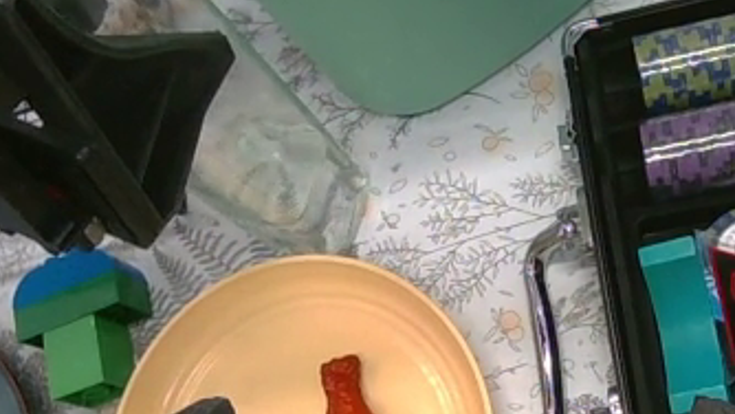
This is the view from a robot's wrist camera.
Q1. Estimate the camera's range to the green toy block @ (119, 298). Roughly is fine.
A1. 45 centimeters

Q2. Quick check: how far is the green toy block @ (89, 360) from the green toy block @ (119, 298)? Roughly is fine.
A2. 4 centimeters

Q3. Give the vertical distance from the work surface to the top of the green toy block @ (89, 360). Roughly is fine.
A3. 3 centimeters

